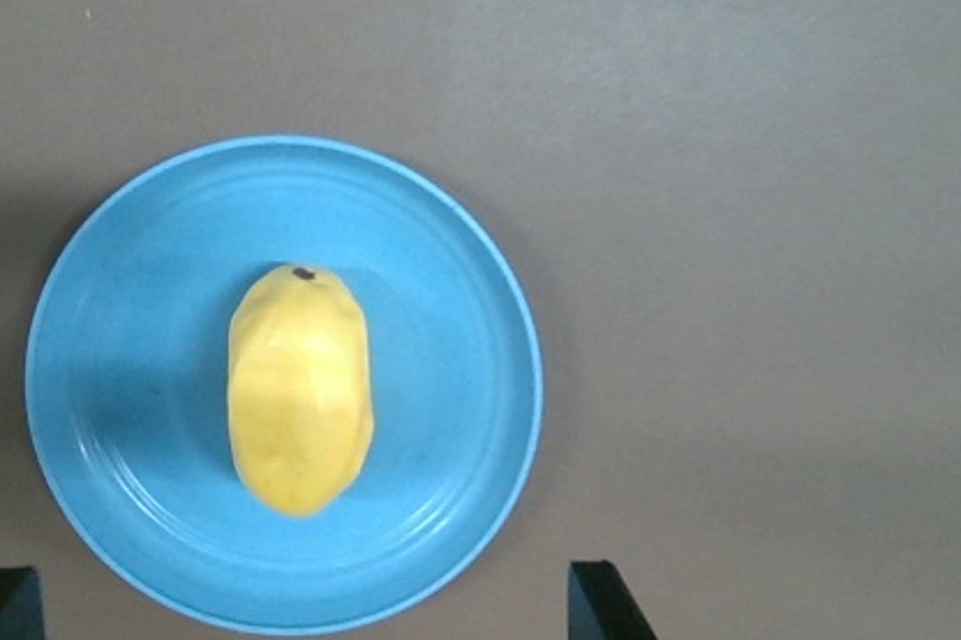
the plate at (125, 350) forward offset from fingertips along the gripper's axis	19cm.
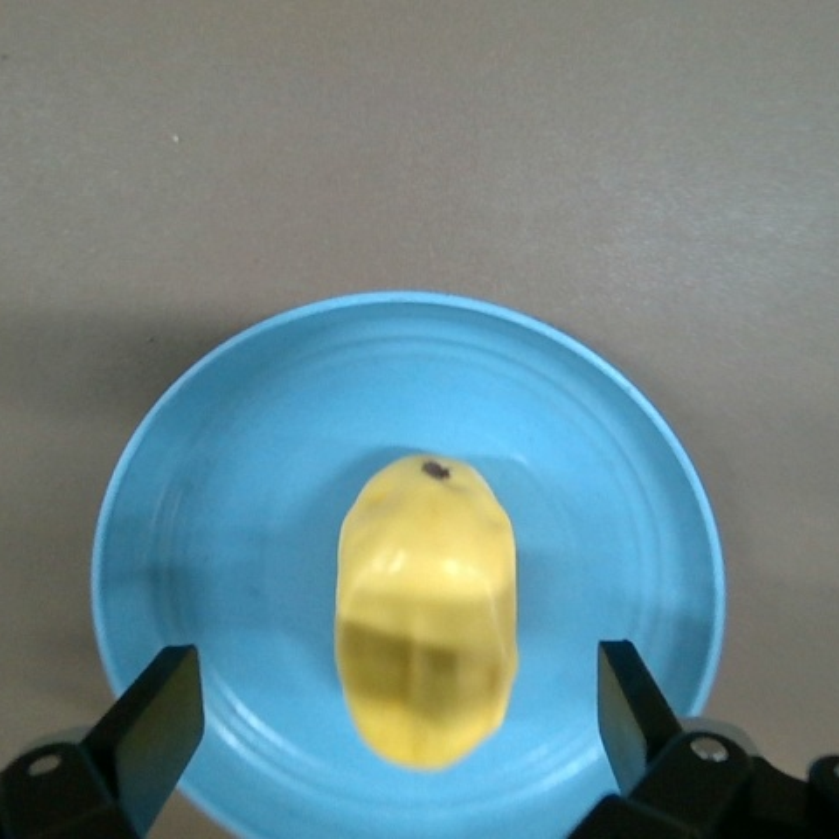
the plate at (242, 472) forward offset from fingertips along the gripper's axis	6cm.
